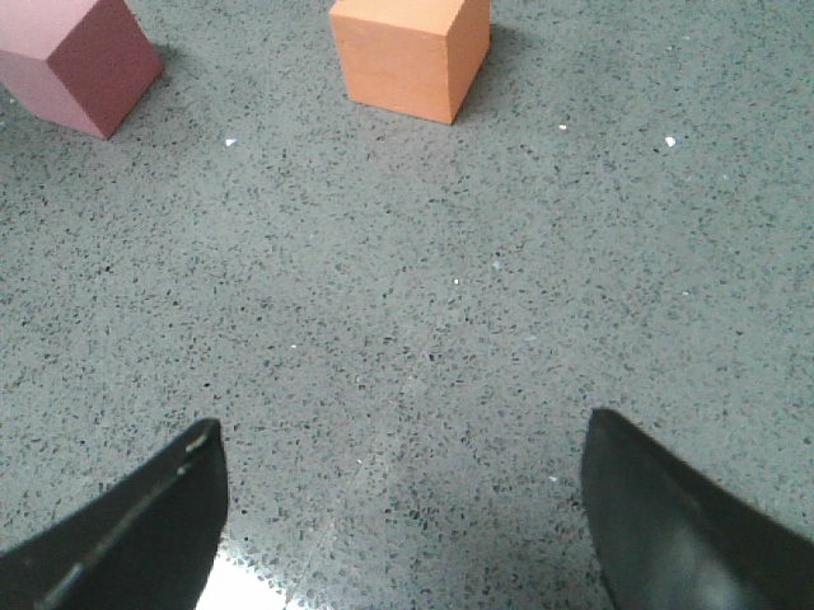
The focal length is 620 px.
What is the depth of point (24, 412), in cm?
29.1
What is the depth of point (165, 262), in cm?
32.0
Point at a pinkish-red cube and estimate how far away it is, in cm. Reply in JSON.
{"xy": [80, 62], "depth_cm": 32.9}
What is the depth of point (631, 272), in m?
0.29
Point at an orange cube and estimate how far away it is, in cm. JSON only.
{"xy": [411, 54], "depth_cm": 30.6}
